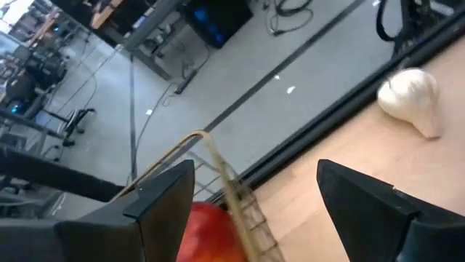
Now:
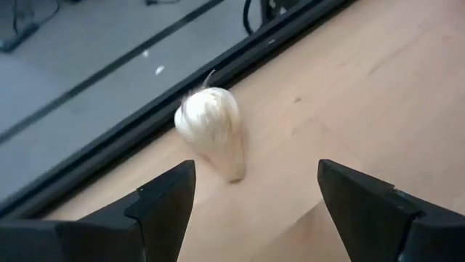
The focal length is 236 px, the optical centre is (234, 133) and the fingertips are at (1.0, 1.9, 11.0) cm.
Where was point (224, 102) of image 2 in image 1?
[425, 76]
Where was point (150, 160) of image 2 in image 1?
[343, 136]
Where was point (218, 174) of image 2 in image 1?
[416, 134]
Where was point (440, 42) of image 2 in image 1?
out of view
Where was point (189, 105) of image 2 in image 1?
[394, 82]
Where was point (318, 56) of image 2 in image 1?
out of view
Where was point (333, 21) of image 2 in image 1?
out of view
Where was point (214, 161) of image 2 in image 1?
[416, 123]
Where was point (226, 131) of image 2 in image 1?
[428, 96]
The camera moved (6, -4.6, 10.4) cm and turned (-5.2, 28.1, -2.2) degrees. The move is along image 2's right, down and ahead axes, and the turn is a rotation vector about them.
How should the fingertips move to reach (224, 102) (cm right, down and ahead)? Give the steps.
Match in image 1: (425, 76)
Lens distortion: small
With the camera's turn undone = (425, 76) rotated by (5.2, -28.1, 2.2) degrees = (283, 71)
Disparity in x = 283 - 224 = 59 px
Pixels from centre = 283 - 234 = 49 px
Depth = (focal length * move right - pixels from centre * move ahead) / disparity = (236 * 6 - 49 * 10.4) / 59 = (1416 - 509.6) / 59 = 906.4 / 59 = 15.4 cm
Right of the camera = (x - centre x) * depth / focal length = (224 - 234) * 15.4 / 236 = -0.7 cm
Down from the camera = (y - centre y) * depth / focal length = (102 - 133) * 15.4 / 236 = -2.0 cm
From the fingertips = (right, down, depth) - fingertips = (-0.7, -2.0, 15.4) - (1.0, 1.9, 11.0) = (-1.7, -3.9, 4.4) cm
Would the fingertips close on that exact spot? no
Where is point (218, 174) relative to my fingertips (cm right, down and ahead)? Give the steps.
Match in image 1: (416, 134)
Lens distortion: small
With the camera's turn undone = (416, 134) rotated by (5.2, -28.1, 2.2) degrees = (274, 118)
Disparity in x = 274 - 218 = 56 px
Pixels from centre = 274 - 234 = 40 px
Depth = (focal length * move right - pixels from centre * move ahead) / disparity = (236 * 6 - 40 * 10.4) / 56 = (1416 - 416) / 56 = 1000 / 56 = 17.9 cm
Right of the camera = (x - centre x) * depth / focal length = (218 - 234) * 17.9 / 236 = -1.2 cm
Down from the camera = (y - centre y) * depth / focal length = (174 - 133) * 17.9 / 236 = 3.1 cm
From the fingertips = (right, down, depth) - fingertips = (-1.2, 3.1, 17.9) - (1.0, 1.9, 11.0) = (-2.2, 1.2, 6.9) cm
Would the fingertips close on that exact spot? no
